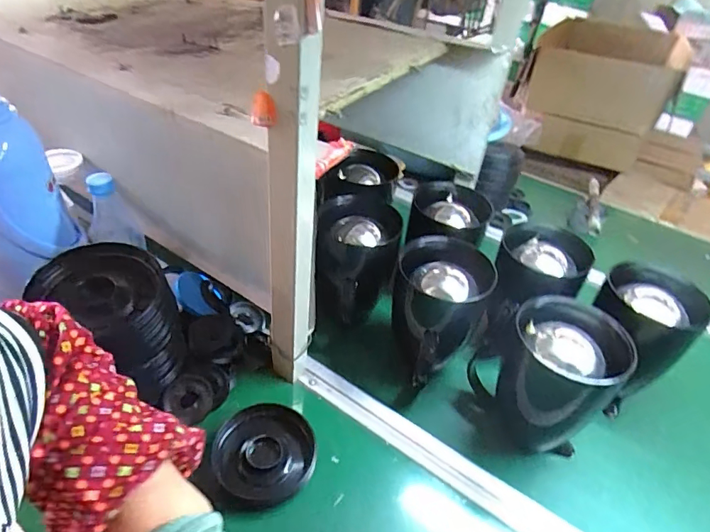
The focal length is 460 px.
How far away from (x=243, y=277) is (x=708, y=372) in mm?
740

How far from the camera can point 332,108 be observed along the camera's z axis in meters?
0.611

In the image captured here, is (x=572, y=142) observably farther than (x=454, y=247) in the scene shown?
Yes

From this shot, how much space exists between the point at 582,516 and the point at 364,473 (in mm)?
271

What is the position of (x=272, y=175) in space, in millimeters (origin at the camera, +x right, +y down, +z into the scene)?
(-95, -104, 525)

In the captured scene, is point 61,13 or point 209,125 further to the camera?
point 61,13

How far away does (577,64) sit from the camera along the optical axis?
145.5 centimetres

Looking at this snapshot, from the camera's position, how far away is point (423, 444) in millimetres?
597

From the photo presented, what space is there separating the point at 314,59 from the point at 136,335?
0.372 meters

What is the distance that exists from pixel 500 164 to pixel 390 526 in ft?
2.498

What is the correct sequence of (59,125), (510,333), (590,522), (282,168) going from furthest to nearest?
(59,125) → (510,333) → (590,522) → (282,168)

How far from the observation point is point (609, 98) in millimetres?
1472

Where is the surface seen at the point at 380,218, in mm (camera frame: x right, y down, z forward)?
(39, -74, 705)

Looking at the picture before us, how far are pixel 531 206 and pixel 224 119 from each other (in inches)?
32.99

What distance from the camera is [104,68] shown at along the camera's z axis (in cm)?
64.8

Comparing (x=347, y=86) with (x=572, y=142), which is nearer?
(x=347, y=86)

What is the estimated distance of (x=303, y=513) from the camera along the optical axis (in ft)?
1.714

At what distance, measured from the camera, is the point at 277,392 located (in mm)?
634

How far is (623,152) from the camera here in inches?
60.70

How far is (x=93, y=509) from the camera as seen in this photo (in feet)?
0.979

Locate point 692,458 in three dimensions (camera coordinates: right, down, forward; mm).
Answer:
(480, 274, 653)

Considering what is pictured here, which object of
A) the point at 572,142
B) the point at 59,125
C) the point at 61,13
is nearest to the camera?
the point at 59,125

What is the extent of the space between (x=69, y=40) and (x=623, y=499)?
105.7 centimetres
